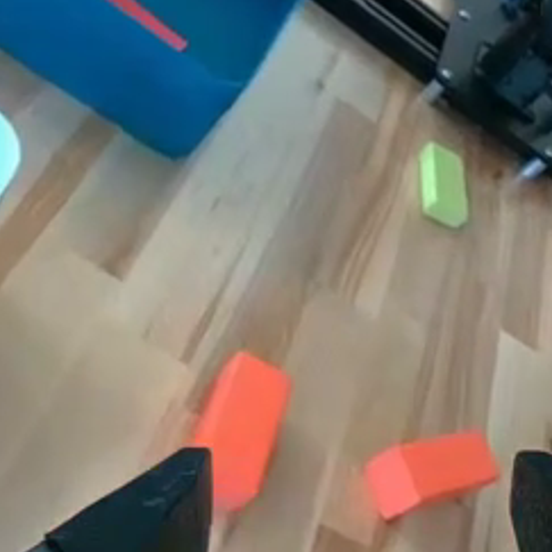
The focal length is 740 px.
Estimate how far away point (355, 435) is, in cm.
38.5
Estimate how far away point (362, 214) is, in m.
0.473
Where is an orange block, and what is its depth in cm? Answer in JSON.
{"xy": [423, 473], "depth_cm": 35.6}
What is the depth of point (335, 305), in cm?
42.2
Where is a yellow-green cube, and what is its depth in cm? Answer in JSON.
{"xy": [444, 171], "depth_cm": 52.7}
